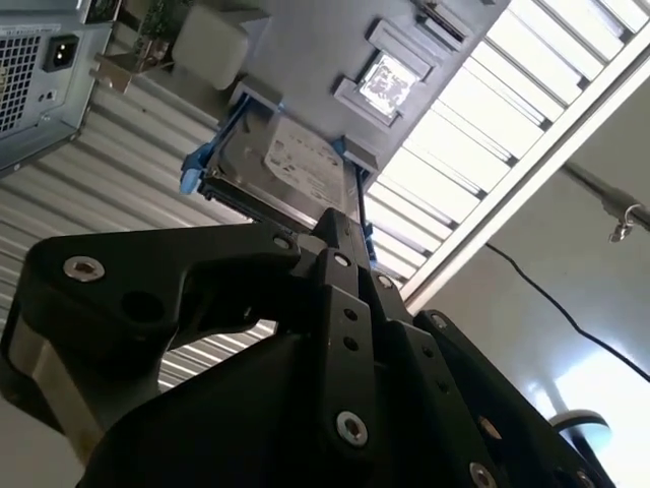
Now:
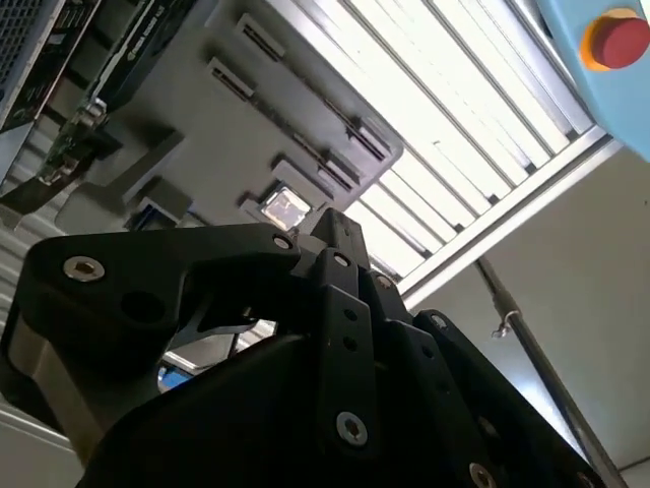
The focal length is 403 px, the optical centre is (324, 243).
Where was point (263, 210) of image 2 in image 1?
[362, 90]
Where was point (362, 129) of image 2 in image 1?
out of view
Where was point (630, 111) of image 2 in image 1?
out of view
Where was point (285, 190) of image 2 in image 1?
[386, 60]
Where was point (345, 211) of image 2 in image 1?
[450, 84]
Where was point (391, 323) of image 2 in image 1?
on the gripper
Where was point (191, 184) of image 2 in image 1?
[280, 75]
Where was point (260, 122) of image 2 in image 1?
out of view
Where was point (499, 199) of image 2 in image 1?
[632, 35]
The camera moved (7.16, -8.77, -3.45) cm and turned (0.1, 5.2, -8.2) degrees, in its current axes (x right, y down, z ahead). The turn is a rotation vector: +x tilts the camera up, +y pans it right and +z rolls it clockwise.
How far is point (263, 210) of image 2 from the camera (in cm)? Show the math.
Same point in image 1: (362, 90)
Lens distortion: small
Corrected for the turn = (362, 90) rotated by (-0.1, -5.2, 8.2) degrees = (347, 96)
Parallax in y = 96 - 210 = -114 px
Pixels from centre = 96 - 243 = -147 px
Depth = (focal length · move down - pixels from centre · move ahead) / parallax = (403 · (-8.77) - (-147) · (-3.45)) / (-114) = (-3534.31 - 507.15) / (-114) = -4041.46 / (-114) = 35.5 cm
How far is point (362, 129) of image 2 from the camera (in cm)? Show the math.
Same point in image 1: out of view, so can't triangulate
Depth by eye ≈ 31.6 cm
